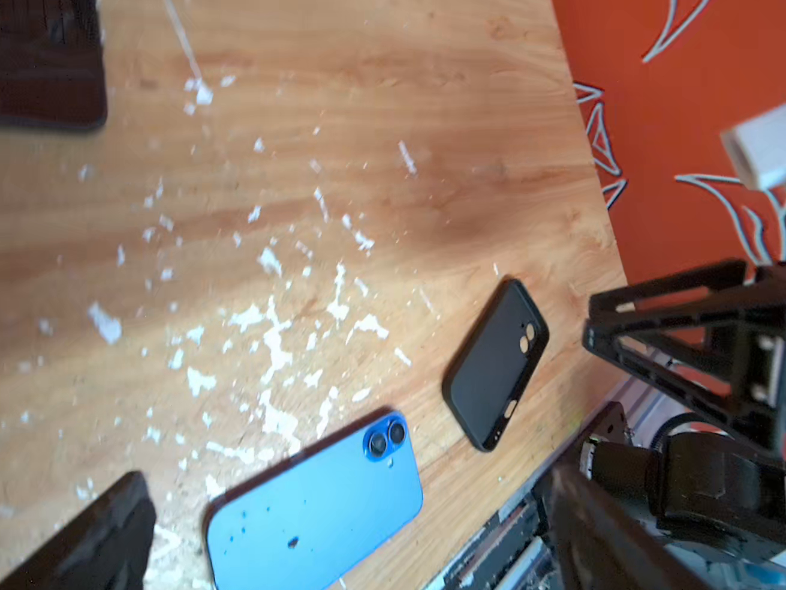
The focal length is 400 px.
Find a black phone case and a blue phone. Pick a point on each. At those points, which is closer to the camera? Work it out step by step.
Black phone case: at (490, 370), depth ≈ 36.3 cm
Blue phone: at (294, 533), depth ≈ 23.8 cm
Compare the depths: 23.8 < 36.3
Closer to the camera: blue phone
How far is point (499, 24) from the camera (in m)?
0.482
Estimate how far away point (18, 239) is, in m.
0.189
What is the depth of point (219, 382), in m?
0.233
